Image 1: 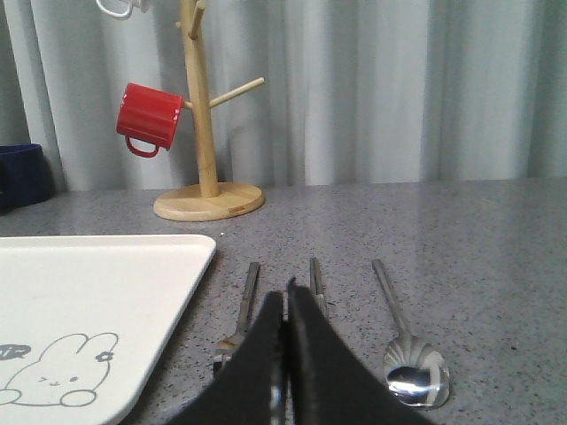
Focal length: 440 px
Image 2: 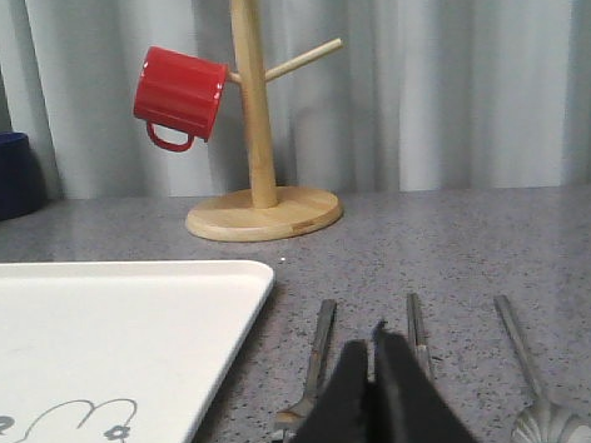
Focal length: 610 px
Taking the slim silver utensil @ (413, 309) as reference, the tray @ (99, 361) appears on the left side in the photo.
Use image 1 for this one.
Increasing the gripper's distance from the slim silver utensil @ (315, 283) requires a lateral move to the left.
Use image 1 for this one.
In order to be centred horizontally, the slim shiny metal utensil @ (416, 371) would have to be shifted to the left.
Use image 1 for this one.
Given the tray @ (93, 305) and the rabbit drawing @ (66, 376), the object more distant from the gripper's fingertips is the tray.
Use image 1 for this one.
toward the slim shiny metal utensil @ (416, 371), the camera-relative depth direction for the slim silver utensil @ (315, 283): closer
